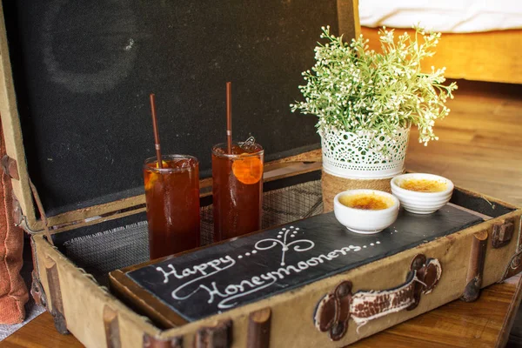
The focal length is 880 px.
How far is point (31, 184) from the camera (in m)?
1.10
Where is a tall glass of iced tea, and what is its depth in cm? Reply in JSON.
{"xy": [172, 204], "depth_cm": 113.0}
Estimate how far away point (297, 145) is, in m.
1.41
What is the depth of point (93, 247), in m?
1.18
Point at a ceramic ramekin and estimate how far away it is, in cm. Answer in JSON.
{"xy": [365, 216], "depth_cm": 109.4}
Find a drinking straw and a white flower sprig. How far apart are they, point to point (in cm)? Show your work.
Drinking straw: pixel (156, 130), depth: about 111.2 cm
White flower sprig: pixel (375, 85), depth: about 124.1 cm
Difference across the image: about 30.1 cm
Depth difference = 124.1 - 111.2 = 12.9 cm
Distance = sqrt(difference across the image^2 + depth difference^2) = sqrt(30.1^2 + 12.9^2) = 32.7 cm
